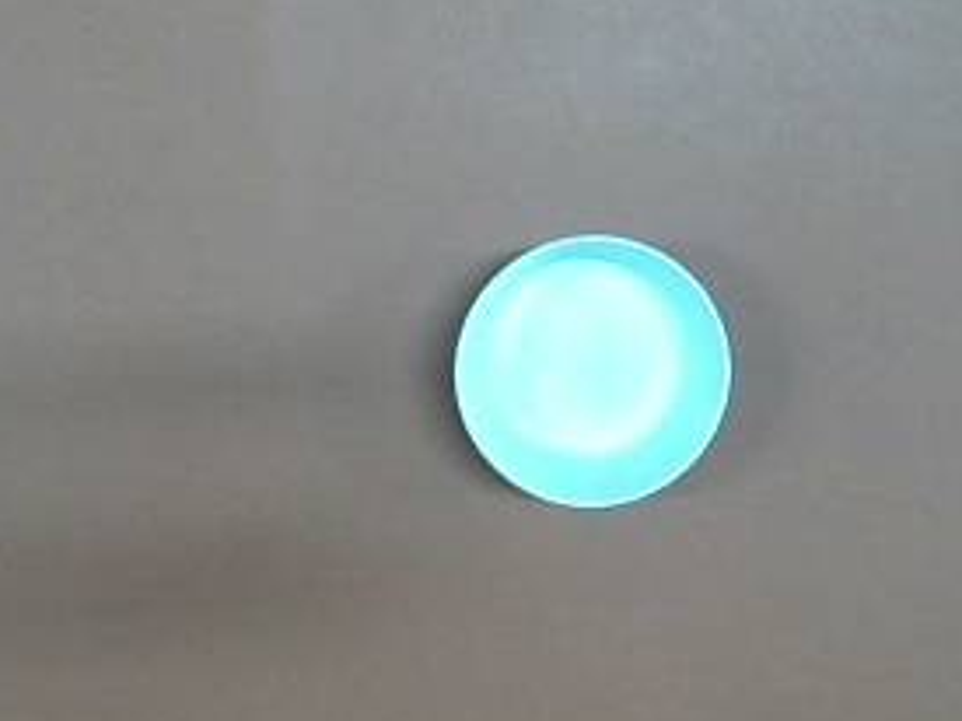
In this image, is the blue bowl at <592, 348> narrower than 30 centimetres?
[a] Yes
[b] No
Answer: [a] Yes
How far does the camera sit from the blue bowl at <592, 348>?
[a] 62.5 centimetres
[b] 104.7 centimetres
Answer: [a] 62.5 centimetres
